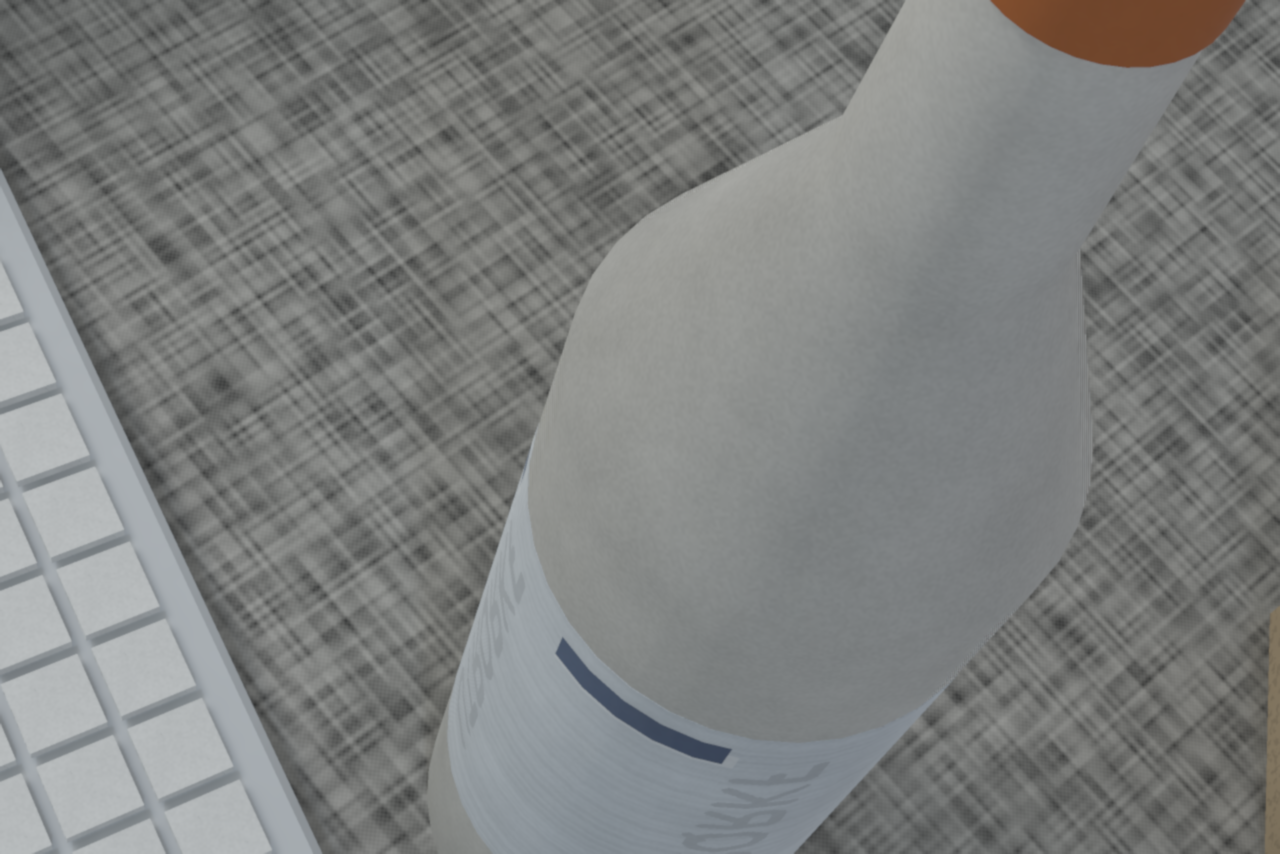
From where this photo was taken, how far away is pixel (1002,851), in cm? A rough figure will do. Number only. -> 47
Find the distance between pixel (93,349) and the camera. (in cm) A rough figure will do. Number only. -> 48
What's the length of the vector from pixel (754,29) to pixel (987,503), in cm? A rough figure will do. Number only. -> 32
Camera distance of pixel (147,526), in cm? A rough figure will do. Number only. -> 45
